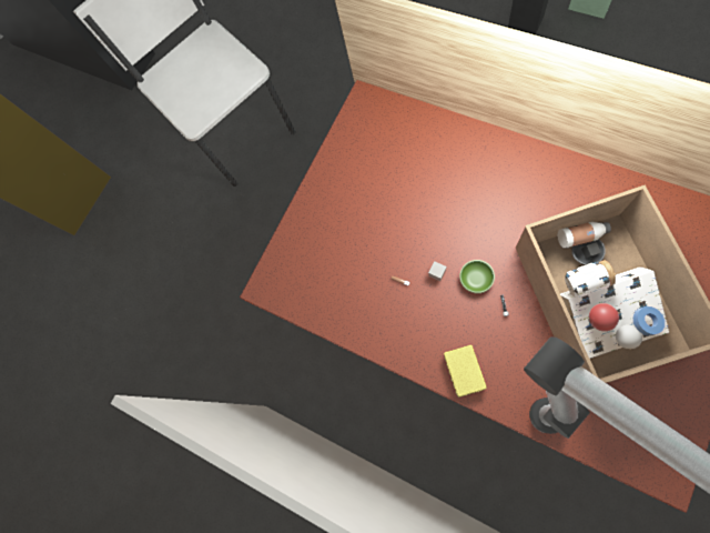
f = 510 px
The distance between the lens and the jar seen at x=590, y=279 is 1.2 m.
In camera coordinates, the spot at x=663, y=270 has a depth of 1.3 m.
The direct distance between the sponge seen at x=465, y=371 and the jar seen at x=590, y=279 works out to 0.4 m.
From the lens, the bowl seen at x=477, y=275 is about 1.4 m away.
The actual distance between the bowl seen at x=477, y=275 and the spot at x=242, y=111 is close to 1.7 m.
Between the spot at x=663, y=270 and the spot at x=646, y=227, the distance is 0.1 m.
In the real scene, the spot at x=706, y=274 and the spot at x=559, y=279 are separated by 0.4 m, point to point.
The depth at the spot at x=559, y=279 is 1.4 m.
